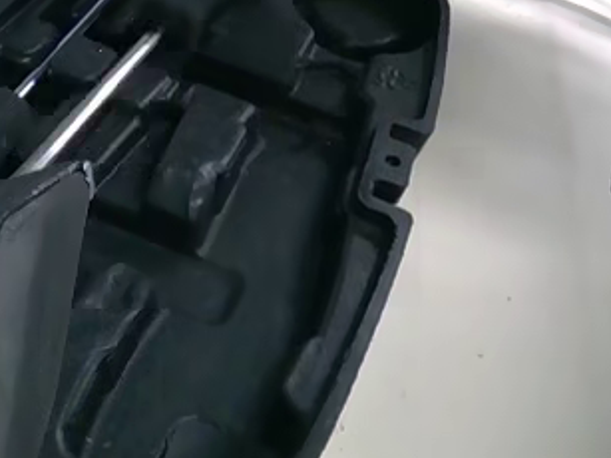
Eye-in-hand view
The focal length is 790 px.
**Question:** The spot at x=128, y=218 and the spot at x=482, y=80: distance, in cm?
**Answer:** Close to 16.4 centimeters.

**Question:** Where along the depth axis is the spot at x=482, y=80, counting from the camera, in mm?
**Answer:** 309 millimeters.

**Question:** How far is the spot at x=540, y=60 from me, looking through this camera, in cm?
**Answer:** It's roughly 33.0 centimeters from the lens.

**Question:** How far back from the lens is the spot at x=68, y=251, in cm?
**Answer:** Maybe 9.4 centimeters.

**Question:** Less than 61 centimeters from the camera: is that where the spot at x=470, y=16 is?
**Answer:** yep

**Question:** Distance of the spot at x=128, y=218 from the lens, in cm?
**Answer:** That's 20.9 centimeters.

